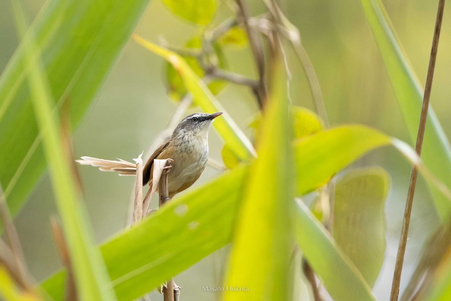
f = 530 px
the green leaf near (205, 101) depth - 46.1cm
the vertical plant stalk near (138, 190) → the green leaf near (205, 101) length - 9.8cm
extra depth of the spot at (31, 120) over the spot at (350, 240) - 6.2cm
distance camera to the vertical plant stalk near (138, 190) - 46.3cm
